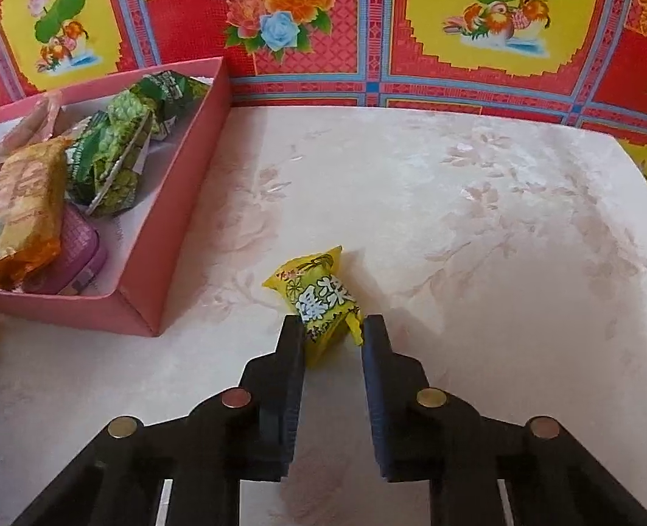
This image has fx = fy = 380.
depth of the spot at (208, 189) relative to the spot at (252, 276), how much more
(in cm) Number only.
3.2
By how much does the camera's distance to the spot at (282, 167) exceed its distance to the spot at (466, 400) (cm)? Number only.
7.5
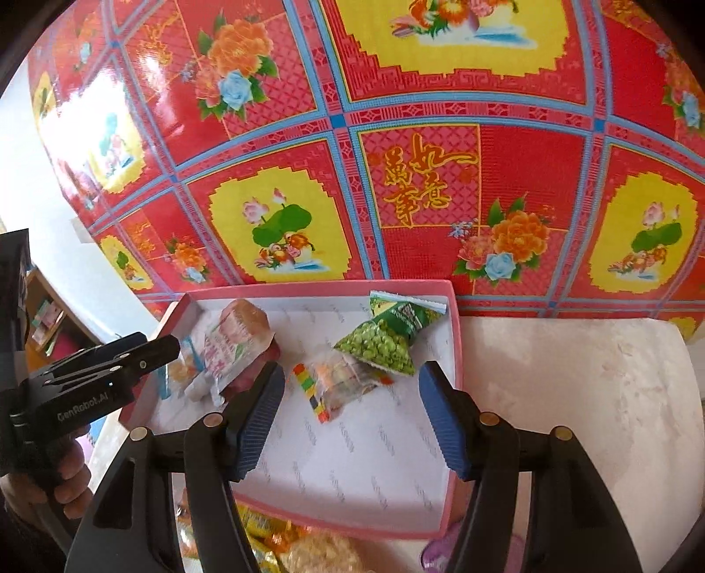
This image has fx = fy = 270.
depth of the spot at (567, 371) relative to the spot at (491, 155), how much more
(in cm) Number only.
2.9
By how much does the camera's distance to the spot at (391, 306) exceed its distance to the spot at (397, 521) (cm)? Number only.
6.8
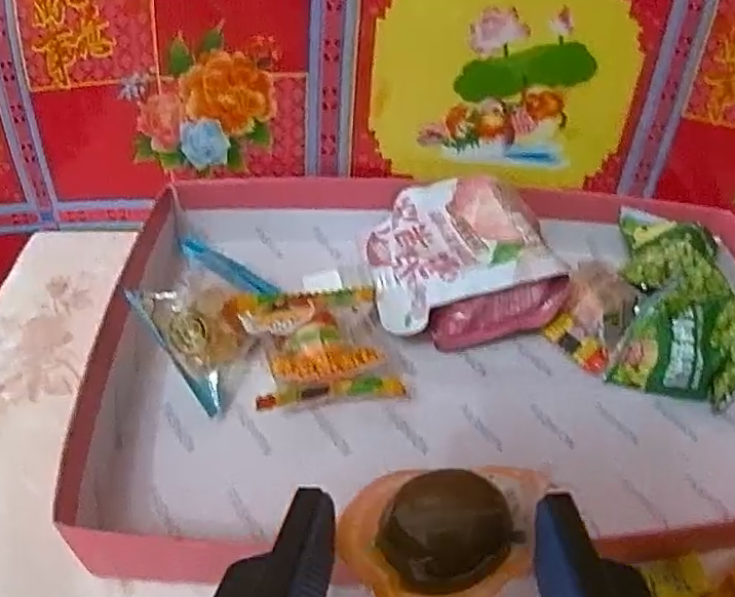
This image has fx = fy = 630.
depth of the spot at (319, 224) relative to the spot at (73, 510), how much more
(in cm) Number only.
13.3
